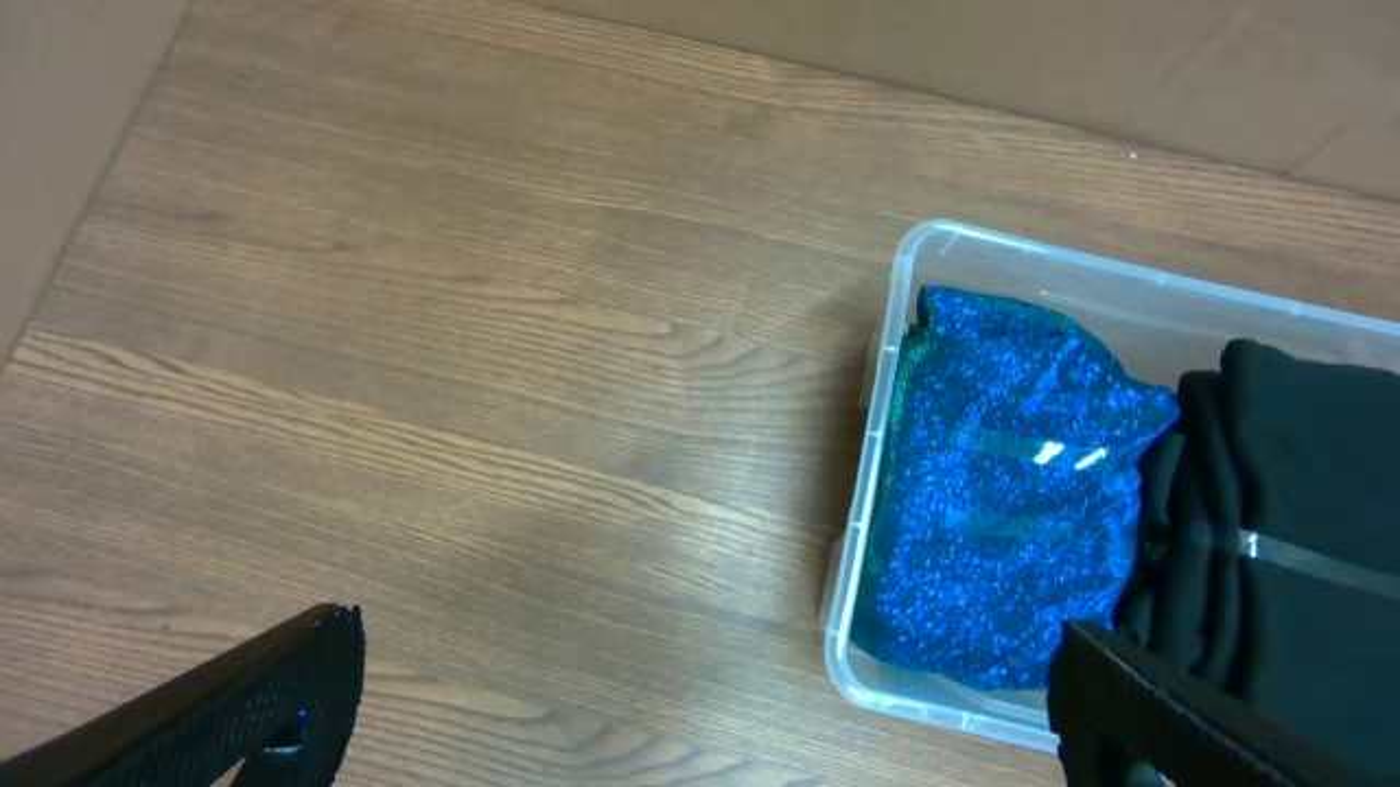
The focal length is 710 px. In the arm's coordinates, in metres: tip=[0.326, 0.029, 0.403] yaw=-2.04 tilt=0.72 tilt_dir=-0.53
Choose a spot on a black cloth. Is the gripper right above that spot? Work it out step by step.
Black cloth: at (1276, 462)
Going straight down, the gripper lands at: (671, 597)
Gap right in the picture ~ 0.326 m
Gap up in the picture ~ 0.074 m
Picture right, in the arm's axes = (cos(yaw), sin(yaw)) = (cos(-2.04), sin(-2.04)) = (-0.452, -0.892)
Picture up, in the arm's axes = (-sin(yaw), cos(yaw)) = (0.892, -0.452)
Move = gap right * picture right + gap up * picture up = 0.326 * (-0.452, -0.892) + 0.074 * (0.892, -0.452) = (-0.081, -0.324) m
Goal = tip + move = (0.326, 0.029) + (-0.081, -0.324) = (0.245, -0.295) m
Distance to move = sqrt((-0.081)**2 + (-0.324)**2) = 0.334 m
Lined up (within 0.02 m)? 0.334 >= 0.02, so no
